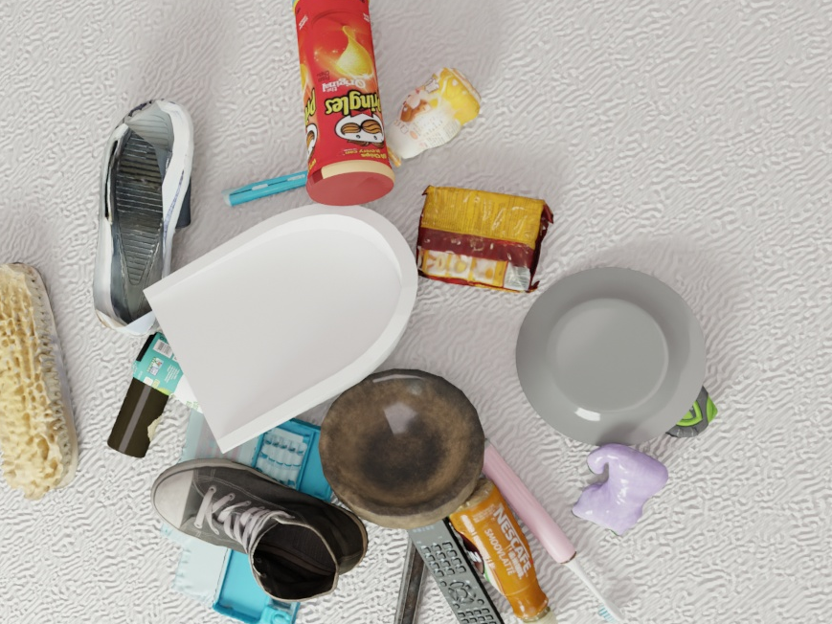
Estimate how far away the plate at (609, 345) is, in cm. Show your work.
Edge pixels: (514, 356), (706, 356)
True size parallel to the image plane ≈ 18.9 cm
Size in the image = 706 - 514 = 192 px
Focal length ≈ 880 px
Depth = focal length × true size / size in the image = 880 × 18.9 / 192 = 86.6 cm
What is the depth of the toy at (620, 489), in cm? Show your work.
Edge pixels: (635, 449), (600, 526)
True size parallel to the image plane ≈ 8.4 cm
Size in the image = √((635 - 600)² + (526 - 449)²) = 85 px
Depth = focal length × true size / size in the image = 880 × 8.4 / 85 = 87.0 cm
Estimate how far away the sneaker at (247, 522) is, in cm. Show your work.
Edge pixels: (155, 479), (354, 567)
True size parallel to the image plane ≈ 21.8 cm
Size in the image = √((354 - 155)² + (567 - 479)²) = 218 px
Depth = focal length × true size / size in the image = 880 × 21.8 / 218 = 88.0 cm
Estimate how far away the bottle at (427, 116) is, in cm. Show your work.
Edge pixels: (389, 155), (473, 86)
True size parallel to the image plane ≈ 11.1 cm
Size in the image = √((473 - 389)² + (155 - 86)²) = 109 px
Depth = focal length × true size / size in the image = 880 × 11.1 / 109 = 89.6 cm
